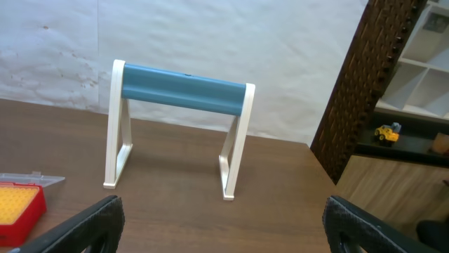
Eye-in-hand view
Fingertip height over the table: 35.5 centimetres
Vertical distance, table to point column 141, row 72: 26.2 centimetres
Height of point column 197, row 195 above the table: 0.0 centimetres
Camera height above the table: 42.8 centimetres
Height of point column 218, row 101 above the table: 23.4 centimetres
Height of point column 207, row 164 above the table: 0.0 centimetres
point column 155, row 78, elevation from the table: 25.7 centimetres
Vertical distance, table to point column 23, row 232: 1.6 centimetres
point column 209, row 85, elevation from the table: 26.4 centimetres
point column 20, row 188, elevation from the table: 5.3 centimetres
